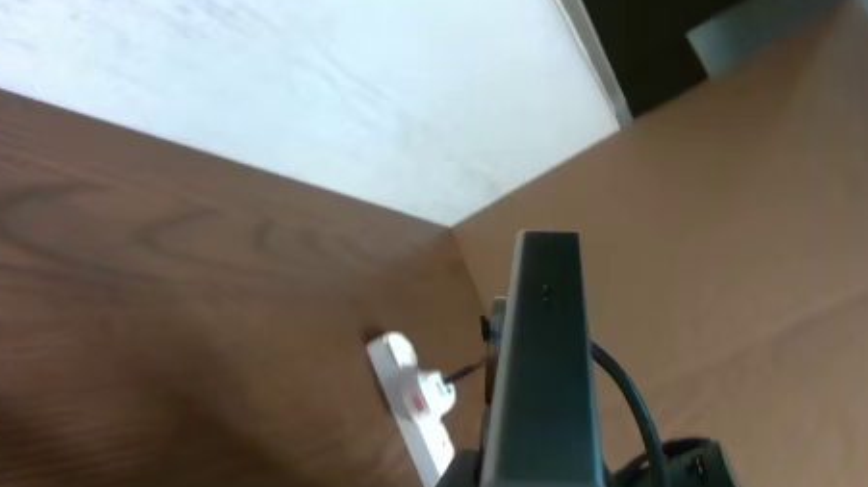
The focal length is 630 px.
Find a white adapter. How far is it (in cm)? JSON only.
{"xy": [420, 395], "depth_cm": 65.5}
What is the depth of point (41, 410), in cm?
34.7
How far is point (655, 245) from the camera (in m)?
1.004
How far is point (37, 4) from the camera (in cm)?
37.9
